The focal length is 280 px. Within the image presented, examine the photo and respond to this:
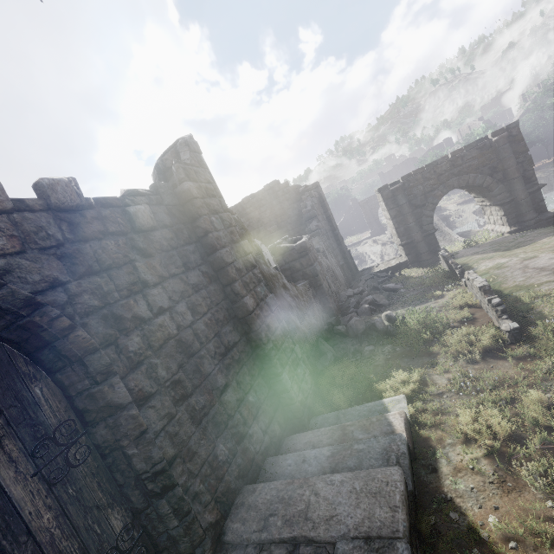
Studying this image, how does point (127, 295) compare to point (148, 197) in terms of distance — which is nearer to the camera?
point (127, 295)

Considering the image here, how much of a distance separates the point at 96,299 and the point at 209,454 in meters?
2.62

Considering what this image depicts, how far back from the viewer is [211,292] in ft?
17.3

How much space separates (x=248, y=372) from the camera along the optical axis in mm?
5316

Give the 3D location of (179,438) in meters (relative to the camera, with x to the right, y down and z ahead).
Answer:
(-1.27, 2.11, 3.62)

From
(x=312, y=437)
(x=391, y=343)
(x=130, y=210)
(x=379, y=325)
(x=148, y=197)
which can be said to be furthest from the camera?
(x=379, y=325)

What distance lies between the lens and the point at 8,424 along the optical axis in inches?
99.1

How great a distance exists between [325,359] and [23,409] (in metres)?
7.11

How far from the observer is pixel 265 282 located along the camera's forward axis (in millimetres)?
7305

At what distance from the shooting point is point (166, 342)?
13.0 feet

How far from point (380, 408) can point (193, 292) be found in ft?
13.7

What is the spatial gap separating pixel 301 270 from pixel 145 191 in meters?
6.98

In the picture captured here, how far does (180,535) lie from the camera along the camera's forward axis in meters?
3.27

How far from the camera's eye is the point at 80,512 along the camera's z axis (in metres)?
2.74

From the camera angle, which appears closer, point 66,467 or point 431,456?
point 66,467

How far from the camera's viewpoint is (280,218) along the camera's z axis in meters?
20.8

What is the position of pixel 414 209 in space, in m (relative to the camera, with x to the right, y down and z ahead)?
(8.38, -4.15, 16.92)

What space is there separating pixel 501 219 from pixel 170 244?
19.4 meters

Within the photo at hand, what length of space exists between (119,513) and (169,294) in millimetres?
2653

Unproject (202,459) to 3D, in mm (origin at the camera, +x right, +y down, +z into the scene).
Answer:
(-1021, 2513, 3820)

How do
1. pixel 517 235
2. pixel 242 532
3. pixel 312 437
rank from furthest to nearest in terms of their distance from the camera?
pixel 517 235, pixel 312 437, pixel 242 532

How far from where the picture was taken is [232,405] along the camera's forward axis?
4.66 m

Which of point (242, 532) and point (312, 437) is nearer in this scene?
point (242, 532)
